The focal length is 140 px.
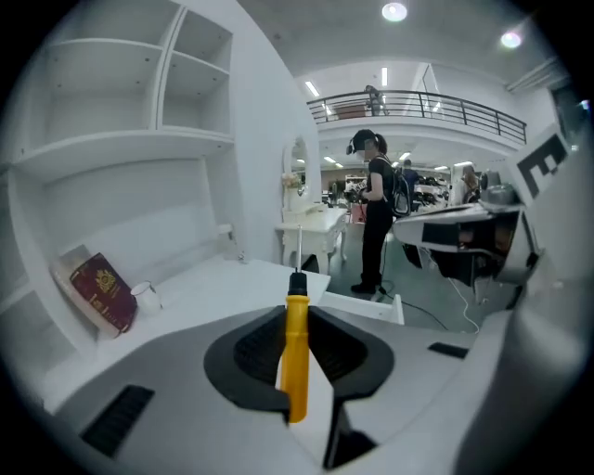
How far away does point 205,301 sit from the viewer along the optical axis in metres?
0.384

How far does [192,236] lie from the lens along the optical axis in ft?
1.924

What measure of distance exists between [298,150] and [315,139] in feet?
2.337

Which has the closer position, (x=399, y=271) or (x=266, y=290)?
(x=266, y=290)

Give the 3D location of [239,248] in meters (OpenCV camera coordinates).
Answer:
(-0.275, 0.054, 0.647)

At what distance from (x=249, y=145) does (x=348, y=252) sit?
7.216ft

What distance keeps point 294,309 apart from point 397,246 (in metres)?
3.105

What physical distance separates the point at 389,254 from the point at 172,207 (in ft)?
9.148

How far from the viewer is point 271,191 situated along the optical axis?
1.098 metres

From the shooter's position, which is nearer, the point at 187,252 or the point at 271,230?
the point at 187,252

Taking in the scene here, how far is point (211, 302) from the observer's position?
1.243 feet

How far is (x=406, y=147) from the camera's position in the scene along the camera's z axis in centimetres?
334.6

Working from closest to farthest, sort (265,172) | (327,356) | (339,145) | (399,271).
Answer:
(327,356)
(265,172)
(399,271)
(339,145)

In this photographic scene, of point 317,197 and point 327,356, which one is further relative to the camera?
point 317,197

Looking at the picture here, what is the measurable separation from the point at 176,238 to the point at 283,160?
1.073m

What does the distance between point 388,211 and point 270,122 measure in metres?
1.229

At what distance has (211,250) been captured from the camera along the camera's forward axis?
68.1cm

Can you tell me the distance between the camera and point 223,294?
41.8 cm

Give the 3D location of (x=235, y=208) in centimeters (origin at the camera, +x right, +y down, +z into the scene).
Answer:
(-27.0, -12.6, 57.9)

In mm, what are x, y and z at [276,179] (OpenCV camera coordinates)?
(-177, -493, 1139)

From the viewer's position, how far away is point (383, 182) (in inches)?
37.28

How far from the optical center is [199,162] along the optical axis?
0.561 meters

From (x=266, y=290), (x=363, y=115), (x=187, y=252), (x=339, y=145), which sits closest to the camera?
(x=266, y=290)
